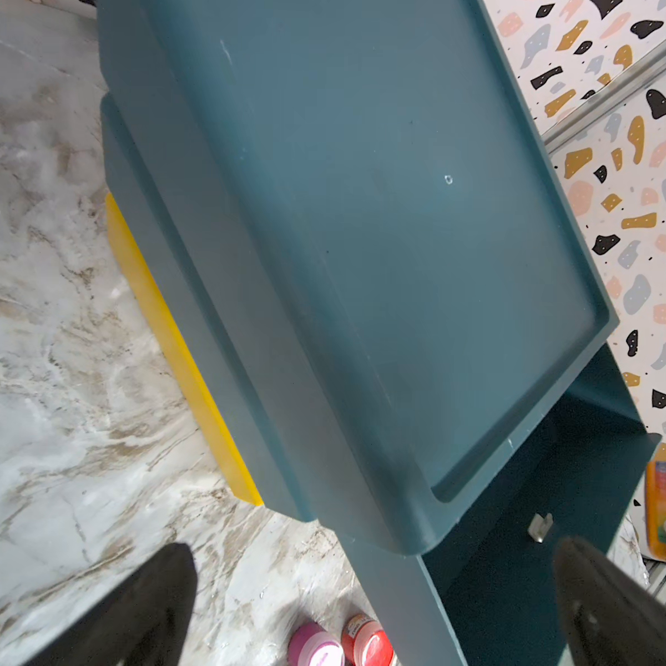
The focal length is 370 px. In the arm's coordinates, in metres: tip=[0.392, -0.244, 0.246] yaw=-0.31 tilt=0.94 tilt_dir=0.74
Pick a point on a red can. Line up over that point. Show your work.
Red can: pixel (366, 644)
Where the gripper would land: (202, 503)
Gap right in the image ~ 0.129 m
Gap up in the image ~ -0.100 m
Image right, in the arm's axes = (cos(yaw), sin(yaw)) = (cos(-0.31), sin(-0.31)) = (0.952, -0.305)
Image up, in the arm's axes = (-sin(yaw), cos(yaw)) = (0.305, 0.952)
Move = gap right * image right + gap up * image up = 0.129 * (0.952, -0.305) + (-0.100) * (0.305, 0.952) = (0.092, -0.135) m
New position = tip + move = (0.392, -0.244) + (0.092, -0.135) = (0.484, -0.379) m
Length of the move = sqrt(0.092**2 + (-0.135)**2) = 0.163 m
Lined up already (within 0.02 m)? 0.163 >= 0.02, so no
